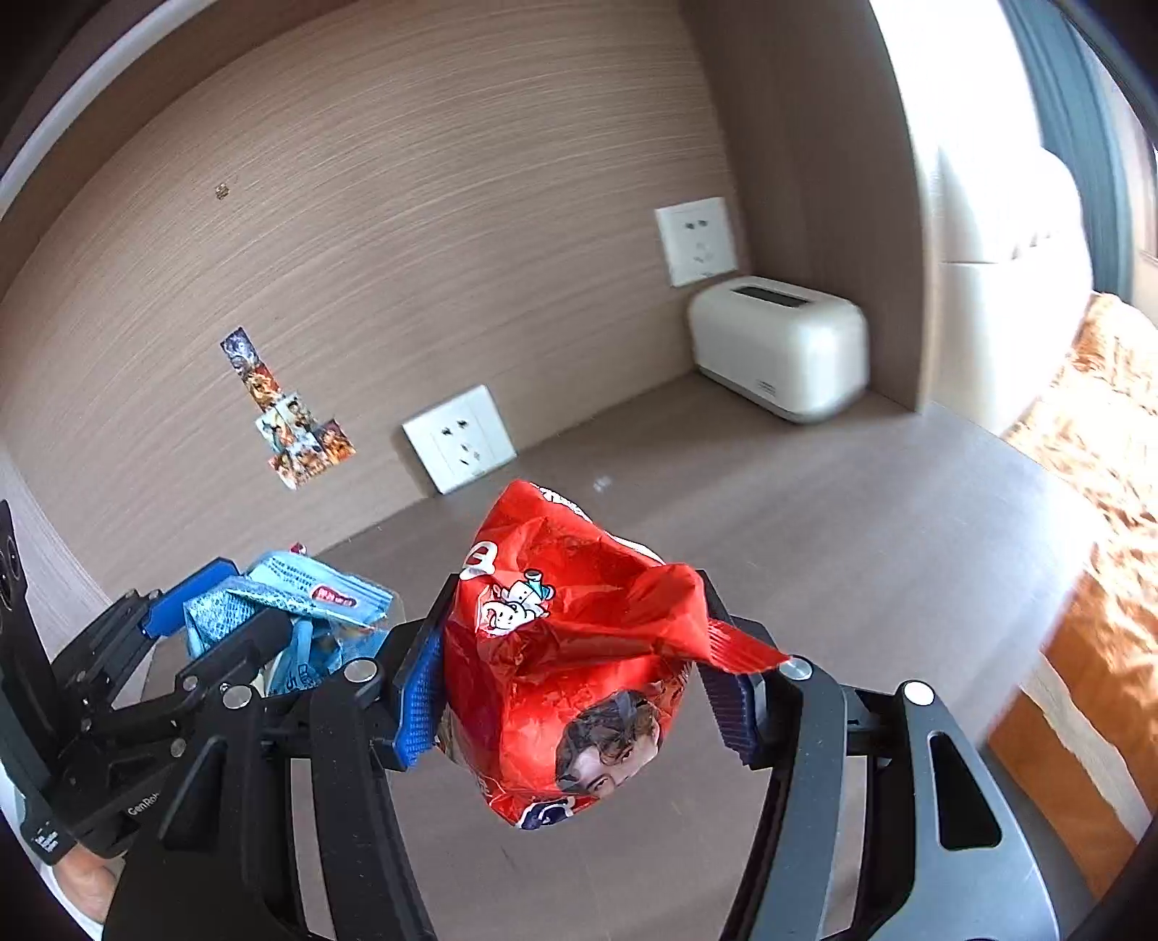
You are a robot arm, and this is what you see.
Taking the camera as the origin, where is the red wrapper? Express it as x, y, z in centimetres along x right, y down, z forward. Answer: -0.1, 3.4, 8.2
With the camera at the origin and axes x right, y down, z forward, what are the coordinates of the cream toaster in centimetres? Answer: 16.4, -10.4, 31.8
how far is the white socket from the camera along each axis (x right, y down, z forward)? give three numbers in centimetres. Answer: -11.1, -3.4, 40.8
